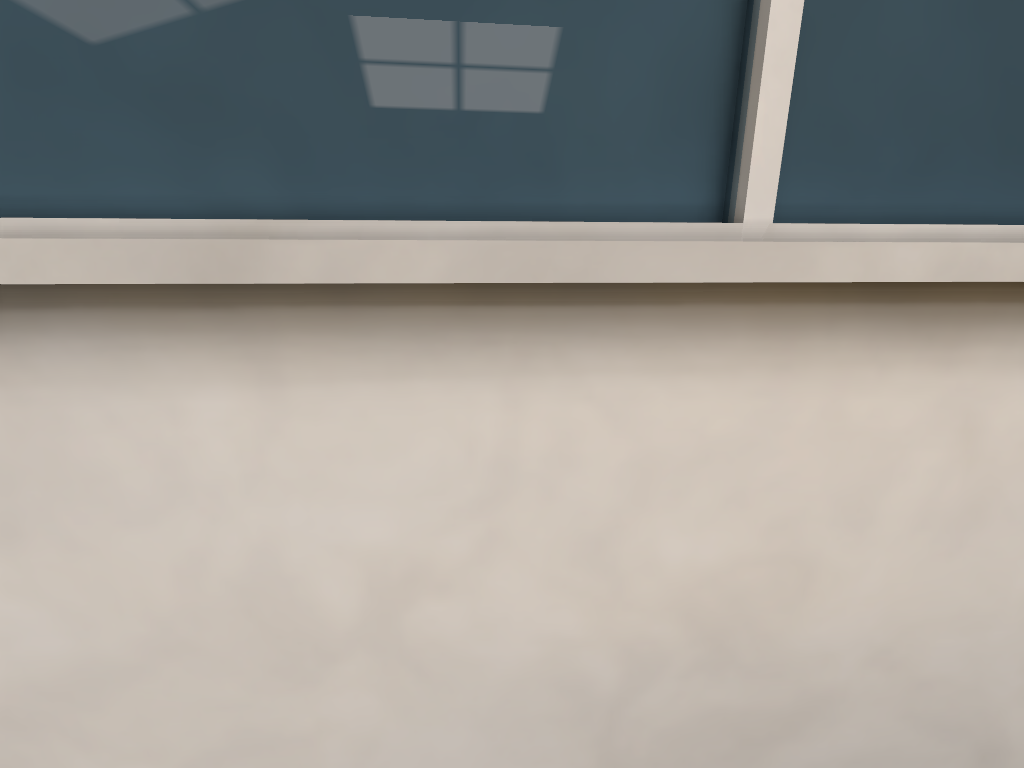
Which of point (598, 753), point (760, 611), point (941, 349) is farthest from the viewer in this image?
point (598, 753)

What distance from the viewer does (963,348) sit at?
3.106 feet

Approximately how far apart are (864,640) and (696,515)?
0.571 m

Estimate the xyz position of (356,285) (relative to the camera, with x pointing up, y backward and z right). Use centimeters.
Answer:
(17.0, -82.5, -26.8)

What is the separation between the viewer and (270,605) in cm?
98.2

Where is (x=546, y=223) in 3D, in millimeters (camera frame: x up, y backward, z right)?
(253, -755, 54)

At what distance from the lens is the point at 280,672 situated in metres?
1.028

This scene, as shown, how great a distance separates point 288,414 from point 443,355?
305 millimetres

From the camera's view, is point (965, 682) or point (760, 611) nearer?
point (760, 611)

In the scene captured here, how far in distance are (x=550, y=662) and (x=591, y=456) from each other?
1.658ft

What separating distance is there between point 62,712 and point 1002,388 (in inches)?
81.47

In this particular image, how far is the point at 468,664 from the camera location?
1.061 metres

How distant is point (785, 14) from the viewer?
70.2 centimetres

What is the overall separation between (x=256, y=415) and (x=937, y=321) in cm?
130.3

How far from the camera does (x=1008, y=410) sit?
993 mm

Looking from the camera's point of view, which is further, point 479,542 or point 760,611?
point 760,611

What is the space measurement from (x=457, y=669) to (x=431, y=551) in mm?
307

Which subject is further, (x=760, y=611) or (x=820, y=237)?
(x=760, y=611)

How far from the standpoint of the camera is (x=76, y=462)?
2.854 ft

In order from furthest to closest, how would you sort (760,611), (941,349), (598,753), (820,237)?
(598,753) → (760,611) → (941,349) → (820,237)

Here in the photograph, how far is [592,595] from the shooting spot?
103.7 centimetres

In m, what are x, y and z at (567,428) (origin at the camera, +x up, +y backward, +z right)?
(-0.086, -0.927, 0.107)

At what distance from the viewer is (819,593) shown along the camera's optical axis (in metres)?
1.084
